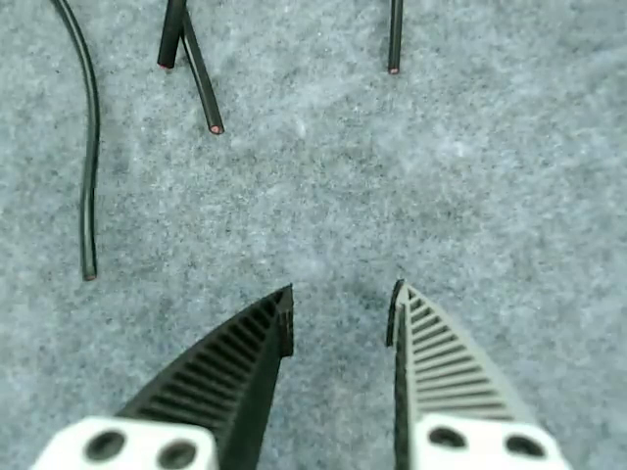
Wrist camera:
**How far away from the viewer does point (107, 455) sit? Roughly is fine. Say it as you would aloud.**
Three inches.

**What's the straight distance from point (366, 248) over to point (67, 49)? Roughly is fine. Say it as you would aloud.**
Five inches.

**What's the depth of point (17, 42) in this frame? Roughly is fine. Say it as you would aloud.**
Six inches.

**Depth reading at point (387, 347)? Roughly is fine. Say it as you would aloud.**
Five inches.

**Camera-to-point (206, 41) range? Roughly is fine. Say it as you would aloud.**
Six inches.

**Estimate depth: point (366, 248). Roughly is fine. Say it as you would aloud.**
Five inches.

